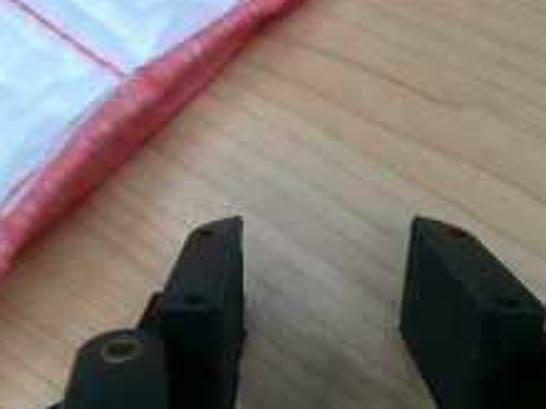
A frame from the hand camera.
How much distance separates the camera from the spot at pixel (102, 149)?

12.7cm

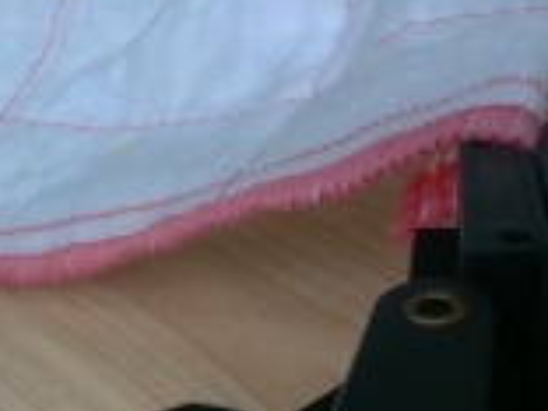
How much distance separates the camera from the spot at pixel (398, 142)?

11.5cm

